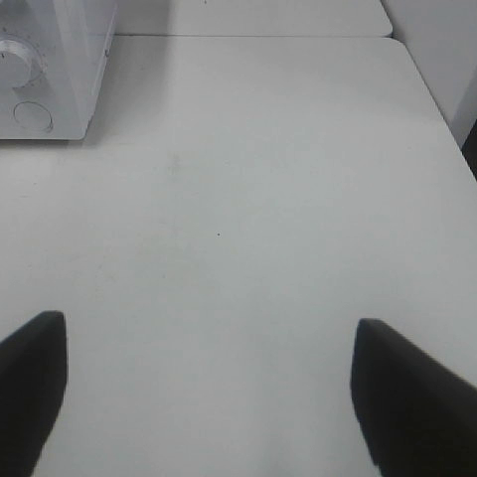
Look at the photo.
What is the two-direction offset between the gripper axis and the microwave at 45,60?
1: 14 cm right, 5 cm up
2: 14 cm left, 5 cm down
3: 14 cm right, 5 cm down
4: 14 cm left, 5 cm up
4
